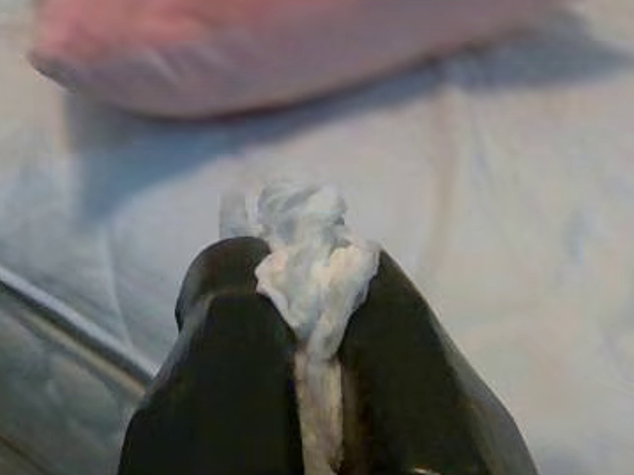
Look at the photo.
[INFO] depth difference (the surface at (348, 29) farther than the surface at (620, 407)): 0.08 m
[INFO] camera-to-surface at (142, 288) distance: 0.44 m
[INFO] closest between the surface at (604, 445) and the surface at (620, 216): the surface at (604, 445)
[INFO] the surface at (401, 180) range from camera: 0.46 m
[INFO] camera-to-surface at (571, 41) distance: 0.58 m
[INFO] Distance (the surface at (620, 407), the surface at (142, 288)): 0.27 m
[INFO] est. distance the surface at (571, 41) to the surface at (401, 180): 0.22 m
